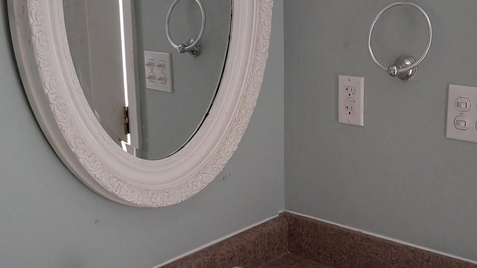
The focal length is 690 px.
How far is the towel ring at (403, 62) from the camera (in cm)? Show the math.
Opposite edges: (402, 1), (402, 80)
Physical span ≈ 16.8 cm
Apparent span = 80 - 1 = 79 px
Depth = focal length * physical span / apparent span = 690 * 16.8 / 79 = 146.7 cm
